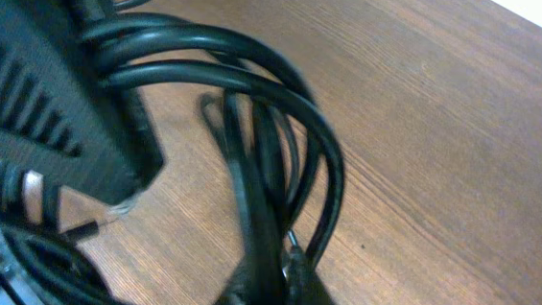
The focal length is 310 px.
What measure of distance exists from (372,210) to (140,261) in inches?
11.42

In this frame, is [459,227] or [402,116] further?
[402,116]

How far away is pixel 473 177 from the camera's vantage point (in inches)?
15.88

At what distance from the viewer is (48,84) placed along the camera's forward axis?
7.7 cm

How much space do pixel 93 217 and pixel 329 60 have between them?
392 millimetres

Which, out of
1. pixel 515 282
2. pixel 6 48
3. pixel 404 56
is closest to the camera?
pixel 6 48

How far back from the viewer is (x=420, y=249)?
1.222 feet

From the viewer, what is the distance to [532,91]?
44.9cm

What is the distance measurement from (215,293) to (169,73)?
1.096 feet

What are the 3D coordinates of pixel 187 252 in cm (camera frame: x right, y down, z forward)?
(-10.0, 12.0, 37.9)

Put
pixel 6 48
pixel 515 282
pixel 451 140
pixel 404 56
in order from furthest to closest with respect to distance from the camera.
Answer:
1. pixel 404 56
2. pixel 451 140
3. pixel 515 282
4. pixel 6 48

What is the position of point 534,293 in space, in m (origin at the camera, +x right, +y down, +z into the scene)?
(0.306, 0.164, 0.352)

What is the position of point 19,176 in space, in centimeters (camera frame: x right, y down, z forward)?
(-8.4, 0.8, 10.6)

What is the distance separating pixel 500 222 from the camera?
0.382 metres

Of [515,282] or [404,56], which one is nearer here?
[515,282]

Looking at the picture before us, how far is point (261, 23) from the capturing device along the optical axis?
1.652 ft

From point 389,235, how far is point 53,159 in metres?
0.373

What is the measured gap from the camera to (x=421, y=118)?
1.432 feet

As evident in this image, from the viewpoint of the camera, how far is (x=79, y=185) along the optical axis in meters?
0.085

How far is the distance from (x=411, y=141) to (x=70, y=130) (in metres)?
0.420

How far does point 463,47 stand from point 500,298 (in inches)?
14.27

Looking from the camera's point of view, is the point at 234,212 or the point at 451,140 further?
the point at 451,140

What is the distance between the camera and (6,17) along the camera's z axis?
72 millimetres
